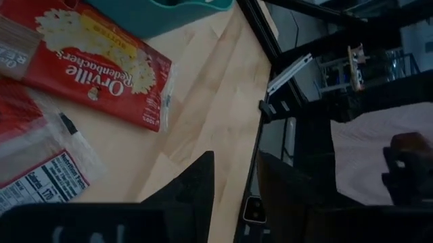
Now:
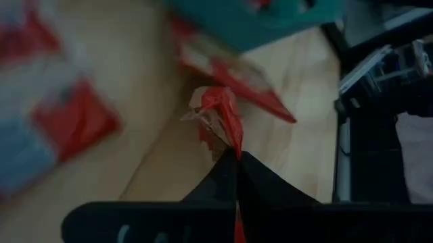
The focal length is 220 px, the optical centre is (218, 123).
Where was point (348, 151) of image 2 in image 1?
[291, 154]
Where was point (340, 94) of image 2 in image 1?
[268, 94]
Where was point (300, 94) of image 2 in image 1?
[219, 90]
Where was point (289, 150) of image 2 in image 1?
[198, 143]
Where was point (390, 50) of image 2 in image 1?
[311, 58]
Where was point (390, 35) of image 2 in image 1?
[313, 45]
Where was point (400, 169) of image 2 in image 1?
[333, 171]
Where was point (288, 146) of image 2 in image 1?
[197, 139]
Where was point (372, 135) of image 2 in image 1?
[313, 140]
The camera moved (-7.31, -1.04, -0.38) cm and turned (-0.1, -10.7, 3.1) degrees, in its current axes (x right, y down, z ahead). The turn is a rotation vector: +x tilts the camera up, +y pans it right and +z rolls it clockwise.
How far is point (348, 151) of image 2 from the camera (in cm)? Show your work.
Match in image 1: (291, 154)
Lens distortion: small
With the camera's turn undone = (291, 154) rotated by (0.1, 10.7, -3.1) degrees = (342, 151)
Disparity in x = 342 - 348 = -6 px, too small to triangulate
Estimated depth ≈ 258.2 cm
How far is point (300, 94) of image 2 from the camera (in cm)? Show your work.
Match in image 1: (219, 90)
Lens distortion: small
With the camera's turn undone = (219, 90) rotated by (0.1, 10.7, -3.1) degrees = (259, 88)
Disparity in x = 259 - 300 = -41 px
Pixels from centre = 259 - 218 = 41 px
Depth = (focal length · move right - pixels from centre · move ahead) / disparity = (220 · (-7.31) - 41 · (-0.38)) / (-41) = (-1608.2 - (-15.58)) / (-41) = -1592.62 / (-41) = 38.8 cm
